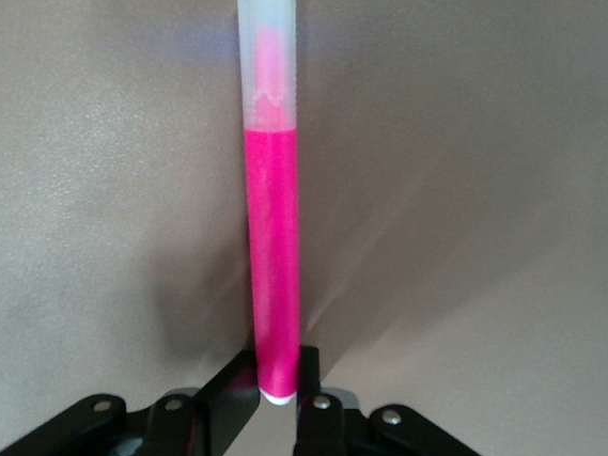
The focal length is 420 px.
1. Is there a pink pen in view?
yes
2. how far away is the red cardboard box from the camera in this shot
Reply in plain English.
I can't see the red cardboard box here.
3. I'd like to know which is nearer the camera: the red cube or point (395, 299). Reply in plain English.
I can't tell, because I don't see any red cube.
